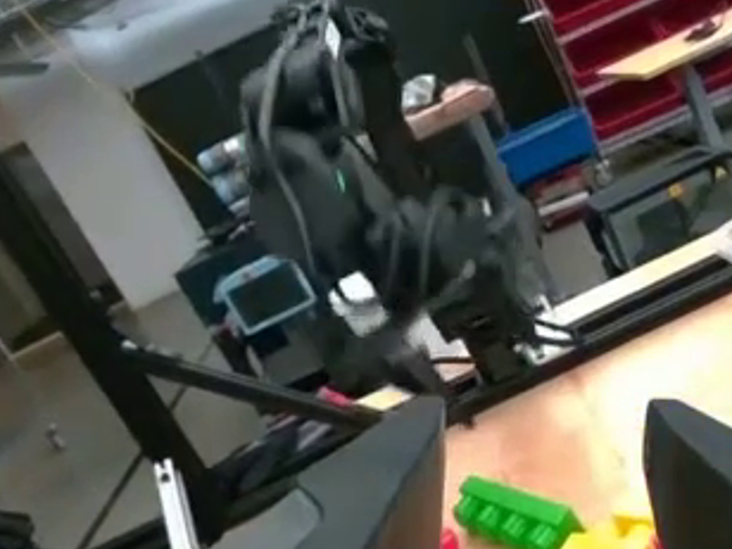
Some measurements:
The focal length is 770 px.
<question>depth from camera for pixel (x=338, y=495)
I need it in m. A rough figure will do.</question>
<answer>0.07 m</answer>
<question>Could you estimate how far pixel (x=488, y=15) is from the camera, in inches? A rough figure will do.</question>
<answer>179 in</answer>
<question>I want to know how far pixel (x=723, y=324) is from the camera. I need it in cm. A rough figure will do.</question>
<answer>75 cm</answer>
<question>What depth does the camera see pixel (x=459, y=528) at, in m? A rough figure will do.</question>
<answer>0.66 m</answer>
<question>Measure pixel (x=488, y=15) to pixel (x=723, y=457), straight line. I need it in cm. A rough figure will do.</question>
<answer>480 cm</answer>
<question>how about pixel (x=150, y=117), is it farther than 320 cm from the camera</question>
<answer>yes</answer>
